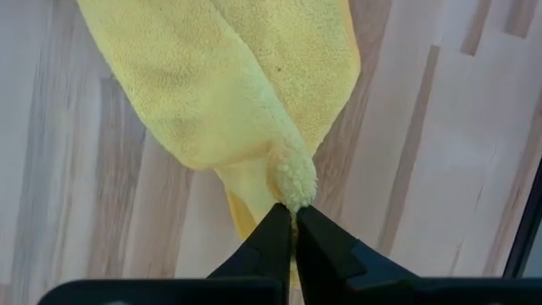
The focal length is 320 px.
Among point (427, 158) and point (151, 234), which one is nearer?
point (151, 234)

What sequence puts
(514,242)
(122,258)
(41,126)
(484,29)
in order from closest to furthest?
(41,126) → (122,258) → (484,29) → (514,242)

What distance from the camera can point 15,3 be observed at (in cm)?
22.5

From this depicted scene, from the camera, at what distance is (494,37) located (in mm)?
284

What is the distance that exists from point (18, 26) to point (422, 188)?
35.6 cm

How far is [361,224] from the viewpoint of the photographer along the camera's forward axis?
0.288 metres

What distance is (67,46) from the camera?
9.20 inches

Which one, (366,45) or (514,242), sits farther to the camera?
(514,242)

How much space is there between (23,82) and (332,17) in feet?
0.797

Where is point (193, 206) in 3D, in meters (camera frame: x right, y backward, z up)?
(-0.066, -0.263, -0.046)

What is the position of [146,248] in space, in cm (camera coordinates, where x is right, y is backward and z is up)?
(-10.6, -26.1, -8.2)

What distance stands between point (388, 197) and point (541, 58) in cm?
18.7

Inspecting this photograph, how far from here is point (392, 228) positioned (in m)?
0.293

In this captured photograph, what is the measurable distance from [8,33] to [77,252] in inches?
6.96

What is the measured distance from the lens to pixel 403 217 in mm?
293

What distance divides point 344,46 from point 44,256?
30.0 centimetres

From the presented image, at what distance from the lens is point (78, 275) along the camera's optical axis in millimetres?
255

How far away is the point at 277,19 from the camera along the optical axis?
24.7 centimetres

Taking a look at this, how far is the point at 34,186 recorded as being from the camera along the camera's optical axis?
0.792ft

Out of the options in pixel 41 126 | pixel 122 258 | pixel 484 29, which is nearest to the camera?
pixel 41 126

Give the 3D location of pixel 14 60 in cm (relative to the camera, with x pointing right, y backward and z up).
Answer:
(-19.3, -22.9, 6.9)

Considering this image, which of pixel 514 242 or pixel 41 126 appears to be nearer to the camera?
pixel 41 126

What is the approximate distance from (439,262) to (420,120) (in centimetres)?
14.1
